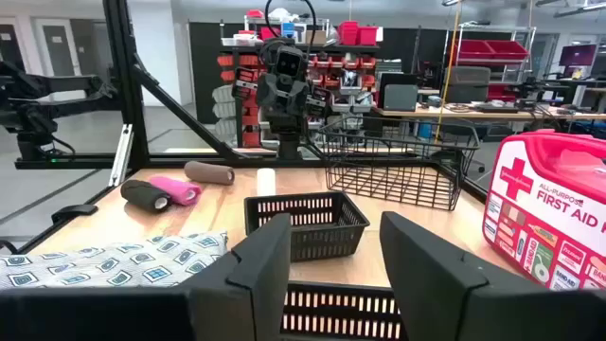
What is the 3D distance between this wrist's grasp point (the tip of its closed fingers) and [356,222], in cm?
31.9

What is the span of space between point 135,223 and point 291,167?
1.254ft

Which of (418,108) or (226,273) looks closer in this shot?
(226,273)

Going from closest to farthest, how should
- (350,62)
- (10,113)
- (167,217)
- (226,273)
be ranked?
(226,273) → (167,217) → (10,113) → (350,62)

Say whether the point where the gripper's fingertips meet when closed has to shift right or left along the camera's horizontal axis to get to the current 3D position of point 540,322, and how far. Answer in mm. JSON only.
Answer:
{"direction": "right", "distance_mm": 22}

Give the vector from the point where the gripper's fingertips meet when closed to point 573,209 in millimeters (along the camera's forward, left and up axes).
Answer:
(196, -257, -16)

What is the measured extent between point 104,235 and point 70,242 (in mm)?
41

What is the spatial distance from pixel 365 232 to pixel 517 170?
0.709ft

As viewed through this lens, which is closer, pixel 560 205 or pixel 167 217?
pixel 560 205

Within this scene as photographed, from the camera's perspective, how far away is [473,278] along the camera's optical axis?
0.061 m

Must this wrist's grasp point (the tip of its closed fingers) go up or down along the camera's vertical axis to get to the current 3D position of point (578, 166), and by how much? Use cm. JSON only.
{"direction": "up", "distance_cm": 2.8}

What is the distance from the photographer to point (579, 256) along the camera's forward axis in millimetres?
300

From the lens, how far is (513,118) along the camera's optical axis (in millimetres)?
2346

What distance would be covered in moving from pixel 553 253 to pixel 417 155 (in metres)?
0.503

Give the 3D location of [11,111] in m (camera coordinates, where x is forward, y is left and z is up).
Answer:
(0.675, 0.652, 0.142)

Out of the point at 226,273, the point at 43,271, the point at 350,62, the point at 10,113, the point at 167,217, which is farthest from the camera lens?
the point at 350,62

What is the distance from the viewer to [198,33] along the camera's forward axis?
2969mm

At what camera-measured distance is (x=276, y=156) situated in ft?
2.659

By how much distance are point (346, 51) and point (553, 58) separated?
4.130m

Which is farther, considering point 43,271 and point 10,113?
point 10,113

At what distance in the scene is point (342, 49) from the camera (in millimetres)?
2366

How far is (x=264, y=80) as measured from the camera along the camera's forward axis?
0.546 meters

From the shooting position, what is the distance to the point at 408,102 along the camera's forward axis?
2.443m

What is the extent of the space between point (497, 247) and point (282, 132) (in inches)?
19.73

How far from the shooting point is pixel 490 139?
3588 mm

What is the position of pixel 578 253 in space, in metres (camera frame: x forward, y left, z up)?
(0.301, -0.269, -0.077)

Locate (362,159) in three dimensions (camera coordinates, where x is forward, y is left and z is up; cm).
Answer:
(77.9, -14.2, 4.0)
